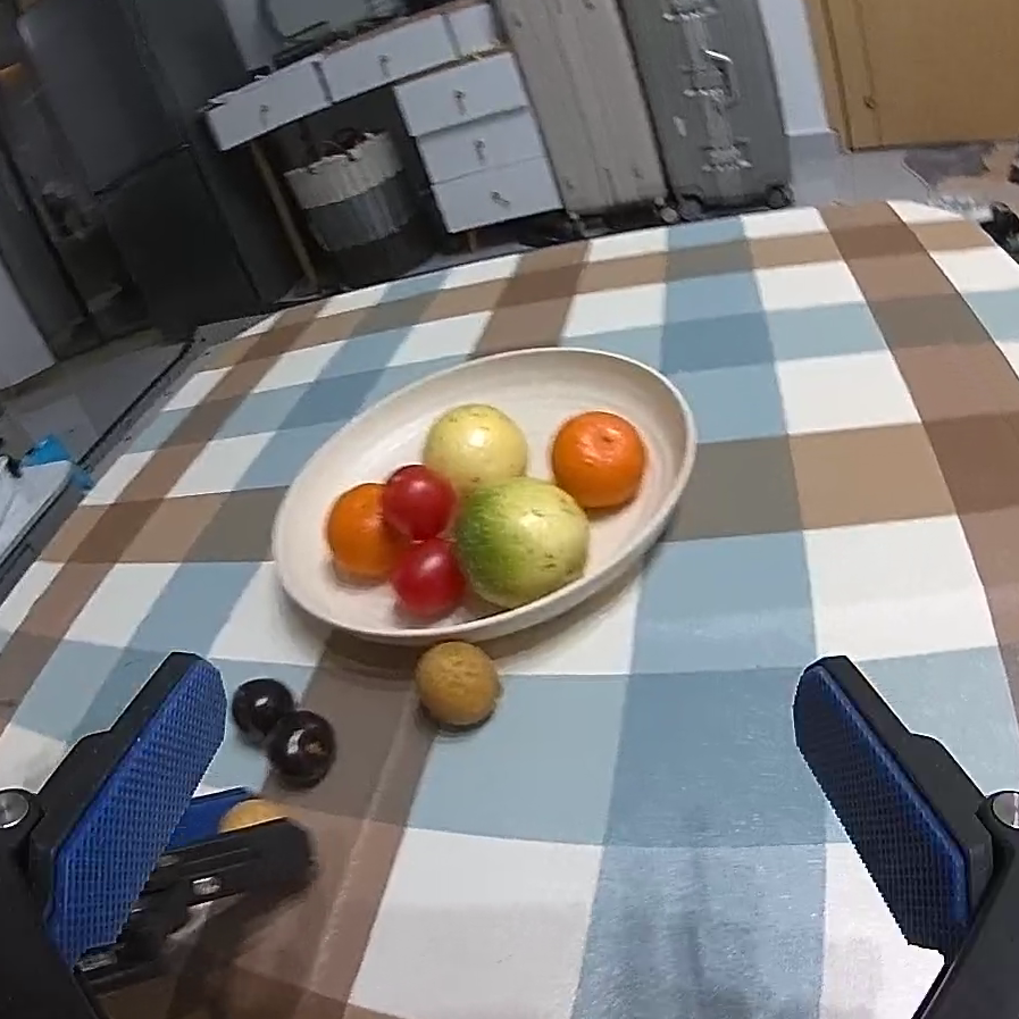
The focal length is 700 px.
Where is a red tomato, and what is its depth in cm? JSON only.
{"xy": [417, 500], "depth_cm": 27.2}
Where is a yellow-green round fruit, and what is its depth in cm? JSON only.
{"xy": [454, 675], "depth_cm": 22.3}
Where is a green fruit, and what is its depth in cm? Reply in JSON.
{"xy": [518, 536], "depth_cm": 23.7}
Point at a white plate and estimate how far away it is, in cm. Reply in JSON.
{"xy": [543, 387], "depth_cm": 37.7}
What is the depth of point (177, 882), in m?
0.145
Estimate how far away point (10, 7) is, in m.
1.648
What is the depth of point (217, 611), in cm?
32.6
